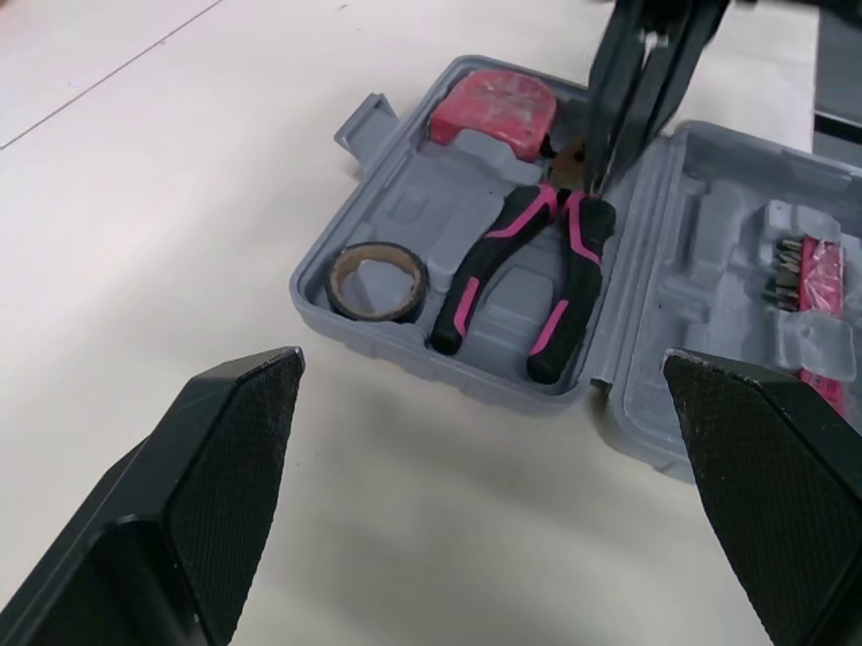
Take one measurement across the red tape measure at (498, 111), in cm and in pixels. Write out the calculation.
Real span ≈ 6.1 cm
Opposite edges: (441, 101), (552, 122)
Span in the image = √((552 − 441)² + (122 − 101)²) = 113 px
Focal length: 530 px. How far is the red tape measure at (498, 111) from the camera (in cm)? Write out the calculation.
Depth = focal length × real span ÷ span in the image = 530 × 6.1 ÷ 113 = 28.6 cm
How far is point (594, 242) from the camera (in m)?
0.227
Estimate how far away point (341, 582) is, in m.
0.164
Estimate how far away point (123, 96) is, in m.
0.298
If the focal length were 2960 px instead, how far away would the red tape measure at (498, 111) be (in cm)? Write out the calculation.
Depth = focal length × real span ÷ span in the image = 2960 × 6.1 ÷ 113 = 159.8 cm
